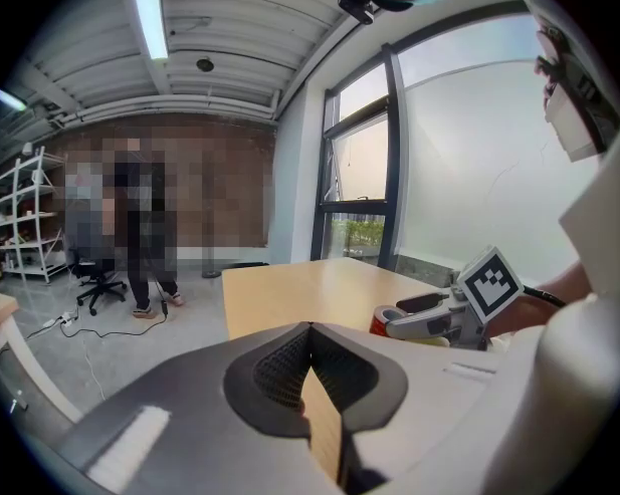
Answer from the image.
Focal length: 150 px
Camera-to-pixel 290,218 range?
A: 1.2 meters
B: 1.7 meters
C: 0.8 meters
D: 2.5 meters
B
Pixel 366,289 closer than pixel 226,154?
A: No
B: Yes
B
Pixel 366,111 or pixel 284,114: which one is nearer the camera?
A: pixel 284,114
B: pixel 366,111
B
